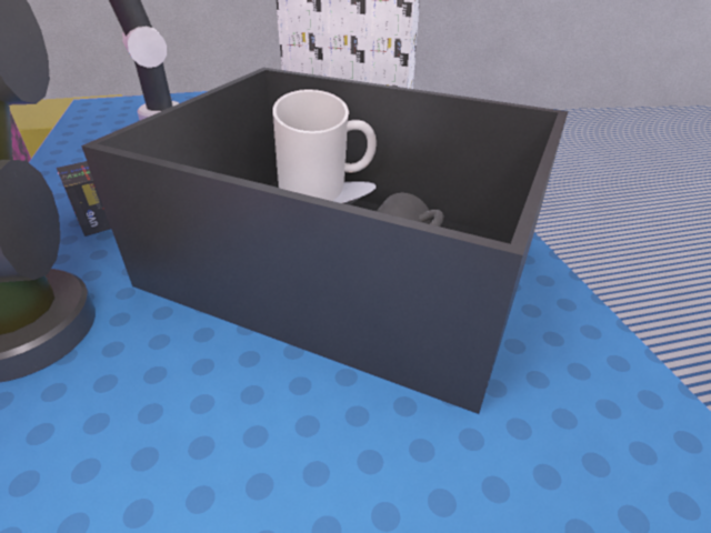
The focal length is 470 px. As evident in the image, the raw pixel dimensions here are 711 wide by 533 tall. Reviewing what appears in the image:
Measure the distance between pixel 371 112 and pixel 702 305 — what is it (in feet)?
6.45

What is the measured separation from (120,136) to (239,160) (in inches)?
7.73

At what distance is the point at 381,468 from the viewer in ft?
1.21

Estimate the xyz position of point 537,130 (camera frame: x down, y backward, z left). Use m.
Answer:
(-0.155, -0.537, -0.207)

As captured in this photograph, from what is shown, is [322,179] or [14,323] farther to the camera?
[322,179]

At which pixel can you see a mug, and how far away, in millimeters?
(316, 150), 521 millimeters

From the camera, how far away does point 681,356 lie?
1.72m

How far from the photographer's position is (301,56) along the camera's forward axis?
693 millimetres

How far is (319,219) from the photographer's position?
0.36m

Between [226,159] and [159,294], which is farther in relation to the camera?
[226,159]

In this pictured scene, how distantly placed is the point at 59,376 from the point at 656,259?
2.43 meters

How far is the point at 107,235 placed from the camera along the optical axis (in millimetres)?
623

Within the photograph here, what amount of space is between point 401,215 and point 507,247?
237 mm

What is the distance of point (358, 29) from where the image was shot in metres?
0.65

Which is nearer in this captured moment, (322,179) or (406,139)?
(322,179)

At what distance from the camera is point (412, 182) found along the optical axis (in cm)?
64.3

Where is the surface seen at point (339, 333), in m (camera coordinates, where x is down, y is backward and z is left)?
(0.061, -0.428, 0.015)

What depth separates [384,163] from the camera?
646 millimetres
